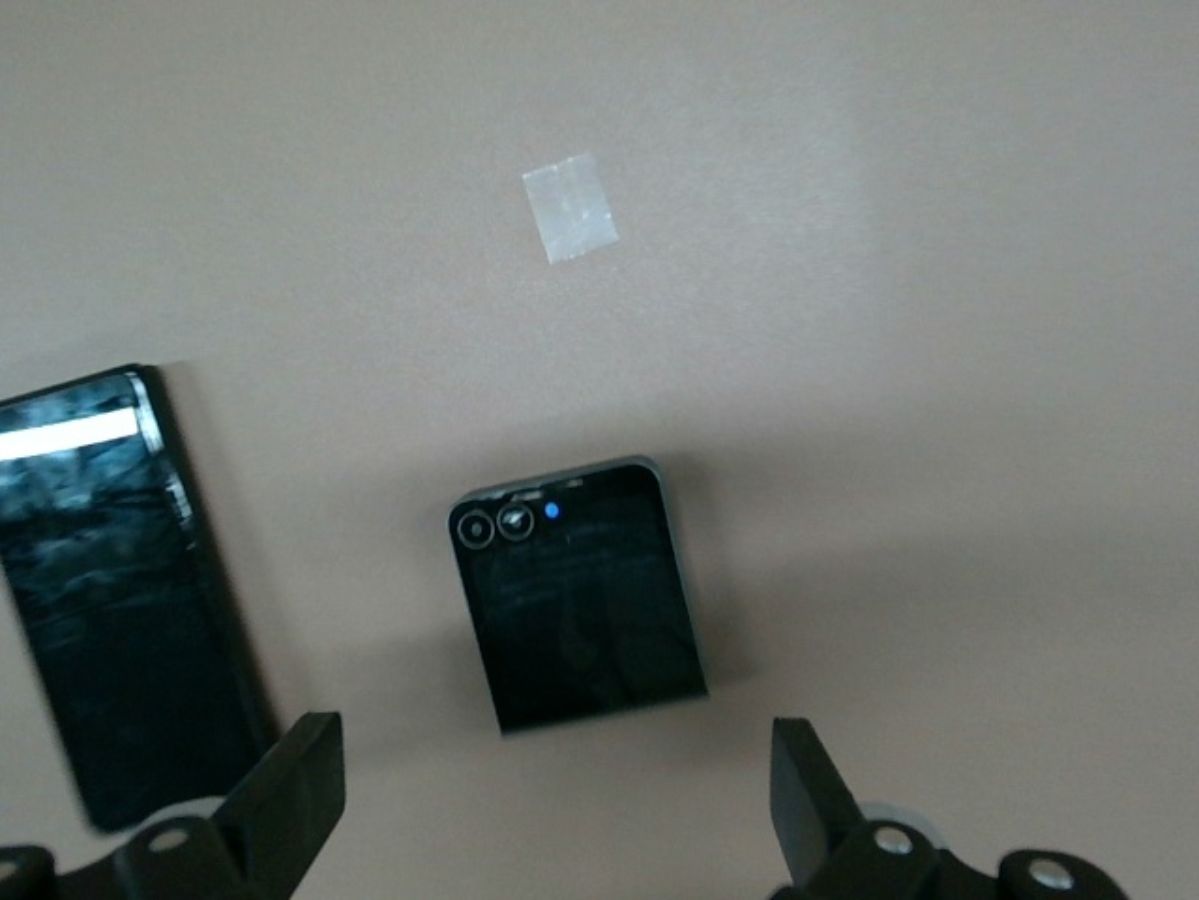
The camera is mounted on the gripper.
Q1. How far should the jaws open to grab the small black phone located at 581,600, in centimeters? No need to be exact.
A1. approximately 7cm

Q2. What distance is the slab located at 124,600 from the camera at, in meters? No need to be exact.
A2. approximately 0.25m

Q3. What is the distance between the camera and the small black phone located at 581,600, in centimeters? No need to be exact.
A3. approximately 23cm

